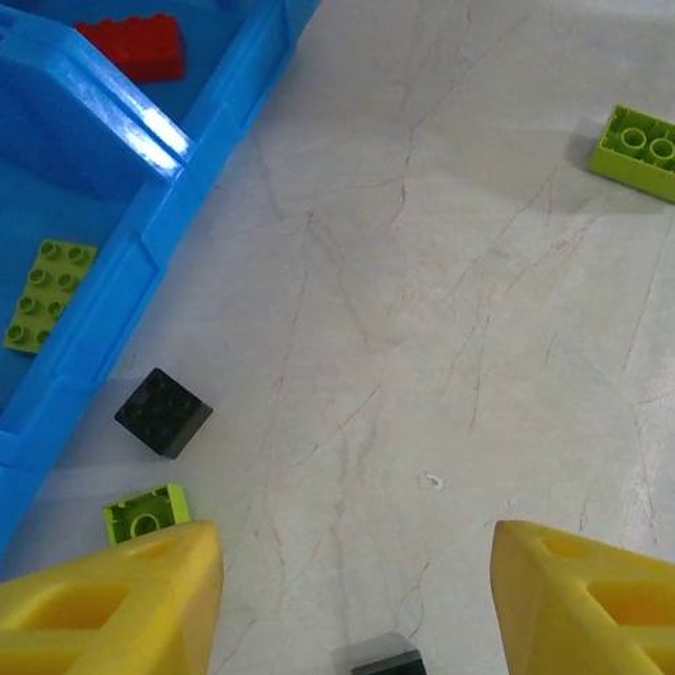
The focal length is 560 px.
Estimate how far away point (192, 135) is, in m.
0.269
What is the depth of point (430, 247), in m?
0.307
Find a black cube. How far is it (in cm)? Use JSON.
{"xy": [165, 413], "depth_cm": 26.5}
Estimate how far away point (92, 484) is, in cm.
27.5
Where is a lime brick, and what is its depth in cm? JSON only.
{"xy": [661, 153], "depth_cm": 30.4}
